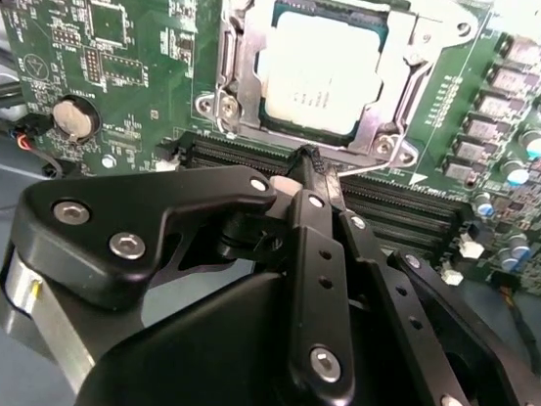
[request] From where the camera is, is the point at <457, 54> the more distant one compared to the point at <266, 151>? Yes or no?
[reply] no
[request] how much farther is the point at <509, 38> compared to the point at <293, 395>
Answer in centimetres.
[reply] The point at <509, 38> sits 7.4cm further back.
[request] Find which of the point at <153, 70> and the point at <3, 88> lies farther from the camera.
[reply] The point at <3, 88>, it's more distant.
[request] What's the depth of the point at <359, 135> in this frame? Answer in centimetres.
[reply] The point at <359, 135> sits about 16.5cm away.
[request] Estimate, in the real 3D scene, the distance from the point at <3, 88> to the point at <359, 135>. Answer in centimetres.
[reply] About 19.2cm apart.
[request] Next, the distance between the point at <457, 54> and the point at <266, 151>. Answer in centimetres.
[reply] Close to 9.1cm.
